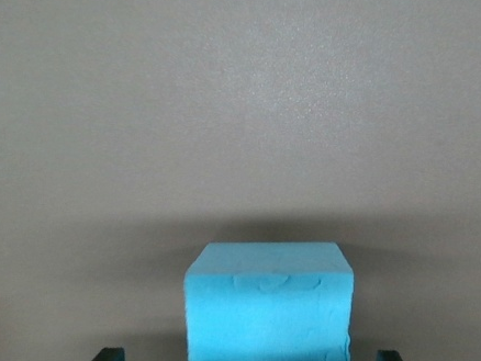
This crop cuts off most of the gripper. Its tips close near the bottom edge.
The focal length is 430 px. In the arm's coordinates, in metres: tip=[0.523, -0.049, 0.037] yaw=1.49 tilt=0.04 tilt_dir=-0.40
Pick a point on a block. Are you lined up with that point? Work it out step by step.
Block: at (267, 304)
Going straight down, the gripper lands at: (252, 359)
Error right in the image ≈ 0.007 m
Error up in the image ≈ 0.029 m
Image right, in the arm's axes = (cos(yaw), sin(yaw)) = (cos(1.49), sin(1.49)) = (0.081, 0.997)
Image up, in the arm's axes = (-sin(yaw), cos(yaw)) = (-0.997, 0.081)
Move = error right · image right + error up · image up = 0.007 · (0.081, 0.997) + 0.029 · (-0.997, 0.081) = (-0.028, 0.009) m
Target = tip + move = (0.523, -0.049) + (-0.028, 0.009) = (0.495, -0.040) m
Distance to move = √((-0.028)² + 0.009²) = 0.029 m
Lined up (within 0.02 m)? 0.029 ≥ 0.02, so no
